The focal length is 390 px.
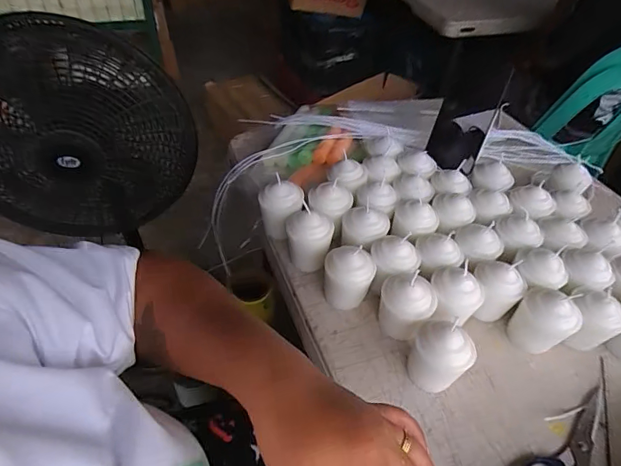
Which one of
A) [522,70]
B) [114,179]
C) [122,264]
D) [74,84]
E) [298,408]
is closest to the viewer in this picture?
[298,408]

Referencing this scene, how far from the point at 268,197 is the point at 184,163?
39.0 centimetres

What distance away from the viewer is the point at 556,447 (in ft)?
1.22

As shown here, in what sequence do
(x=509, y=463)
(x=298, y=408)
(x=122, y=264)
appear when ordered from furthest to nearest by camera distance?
(x=509, y=463), (x=122, y=264), (x=298, y=408)

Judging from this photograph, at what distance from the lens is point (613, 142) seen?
129.9 cm

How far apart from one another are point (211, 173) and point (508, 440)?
1.81 meters

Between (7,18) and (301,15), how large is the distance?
139.8cm

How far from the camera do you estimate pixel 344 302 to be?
1.464 feet

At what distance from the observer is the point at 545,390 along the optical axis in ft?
1.37

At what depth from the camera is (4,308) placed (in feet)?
0.71

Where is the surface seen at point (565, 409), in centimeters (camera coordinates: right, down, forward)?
(26.2, 18.1, 40.4)

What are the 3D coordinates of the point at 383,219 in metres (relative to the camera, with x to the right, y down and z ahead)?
(0.091, -0.017, 0.487)

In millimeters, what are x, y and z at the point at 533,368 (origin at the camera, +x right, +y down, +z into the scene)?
(245, 149, 433)

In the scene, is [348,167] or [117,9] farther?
[117,9]

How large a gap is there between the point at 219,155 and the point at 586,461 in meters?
1.86

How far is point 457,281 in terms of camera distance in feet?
1.39

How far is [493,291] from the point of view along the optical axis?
44.3 cm

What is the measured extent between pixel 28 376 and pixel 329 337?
292mm

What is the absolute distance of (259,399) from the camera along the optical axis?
240 mm

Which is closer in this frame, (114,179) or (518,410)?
(518,410)

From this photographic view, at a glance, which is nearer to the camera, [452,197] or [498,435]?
[498,435]

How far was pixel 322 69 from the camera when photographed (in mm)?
1721

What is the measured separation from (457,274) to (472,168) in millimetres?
237
